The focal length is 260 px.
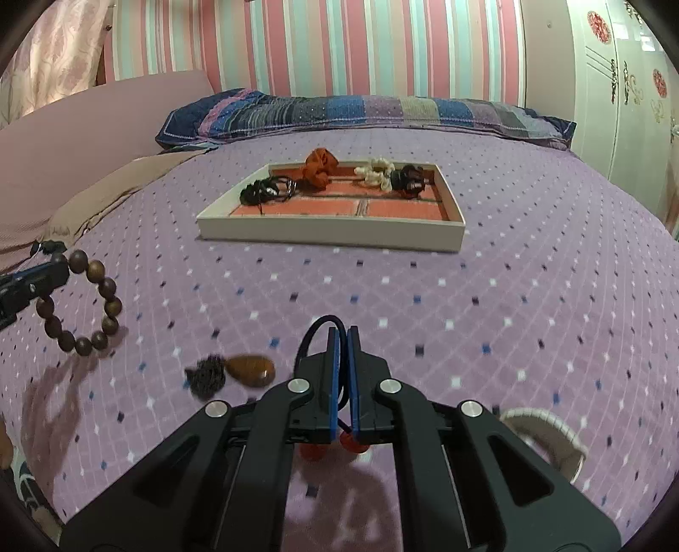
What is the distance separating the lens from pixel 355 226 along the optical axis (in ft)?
0.900

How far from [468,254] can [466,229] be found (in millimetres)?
60

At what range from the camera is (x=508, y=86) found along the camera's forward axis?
46.83 inches

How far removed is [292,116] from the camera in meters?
1.030

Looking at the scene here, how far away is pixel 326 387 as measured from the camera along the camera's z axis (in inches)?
3.12

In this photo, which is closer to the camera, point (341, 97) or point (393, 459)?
point (393, 459)

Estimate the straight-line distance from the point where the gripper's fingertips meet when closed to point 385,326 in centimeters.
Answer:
7.6

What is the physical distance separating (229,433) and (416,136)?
96.3 cm

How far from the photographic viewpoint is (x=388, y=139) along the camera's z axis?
30.32 inches

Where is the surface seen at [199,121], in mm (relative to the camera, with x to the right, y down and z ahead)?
(-761, -811, 1117)

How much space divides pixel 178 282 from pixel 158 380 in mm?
127

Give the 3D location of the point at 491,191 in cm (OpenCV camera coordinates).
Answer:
(28.3, -14.6, 41.3)

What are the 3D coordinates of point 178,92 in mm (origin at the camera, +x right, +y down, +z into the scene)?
(-1008, -1119, 1138)

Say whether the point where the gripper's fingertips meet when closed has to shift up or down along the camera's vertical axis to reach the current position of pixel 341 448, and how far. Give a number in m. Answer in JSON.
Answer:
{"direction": "down", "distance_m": 0.066}

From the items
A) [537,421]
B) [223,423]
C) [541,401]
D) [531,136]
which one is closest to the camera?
[223,423]

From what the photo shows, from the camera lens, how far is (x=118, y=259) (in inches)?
12.09

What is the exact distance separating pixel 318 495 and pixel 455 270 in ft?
0.737

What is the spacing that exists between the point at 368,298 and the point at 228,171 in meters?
0.587

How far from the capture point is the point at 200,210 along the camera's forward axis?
0.421 metres

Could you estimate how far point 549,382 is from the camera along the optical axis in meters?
0.133

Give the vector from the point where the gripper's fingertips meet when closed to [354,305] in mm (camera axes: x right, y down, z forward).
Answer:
(12, -7, 88)

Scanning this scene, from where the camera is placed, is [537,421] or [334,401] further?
[537,421]

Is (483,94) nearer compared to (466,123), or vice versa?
(466,123)

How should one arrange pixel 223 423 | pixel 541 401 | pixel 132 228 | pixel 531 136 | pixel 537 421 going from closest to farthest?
pixel 223 423, pixel 537 421, pixel 541 401, pixel 132 228, pixel 531 136

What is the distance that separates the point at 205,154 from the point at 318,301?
98.7cm

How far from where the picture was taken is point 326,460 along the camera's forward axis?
0.120m

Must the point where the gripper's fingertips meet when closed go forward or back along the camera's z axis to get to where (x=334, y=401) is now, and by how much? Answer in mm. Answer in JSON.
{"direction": "back", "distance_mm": 54}
